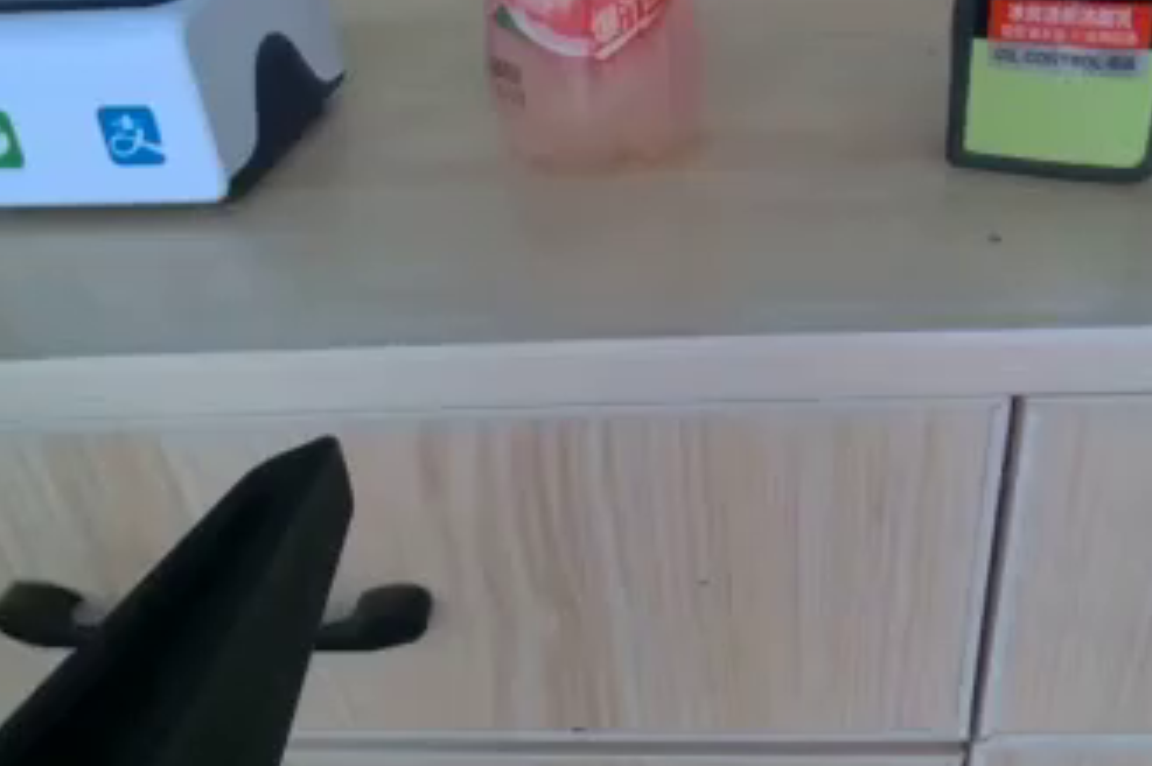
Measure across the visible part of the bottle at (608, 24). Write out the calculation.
Real size ≈ 6.2 cm
Edge pixels: (486, 30), (693, 21)
Apparent size = √((693 − 486)² + (30 − 21)²) = 207 px
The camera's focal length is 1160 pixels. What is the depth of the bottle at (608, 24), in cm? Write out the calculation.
Distance from the camera = focal length × real size / apparent size = 1160 × 6.2 / 207 = 34.7 cm
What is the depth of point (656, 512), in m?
0.337
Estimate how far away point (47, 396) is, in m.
0.303
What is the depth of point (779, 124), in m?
0.402
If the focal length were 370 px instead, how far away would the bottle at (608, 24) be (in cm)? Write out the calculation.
Distance from the camera = focal length × real size / apparent size = 370 × 6.2 / 207 = 11.1 cm
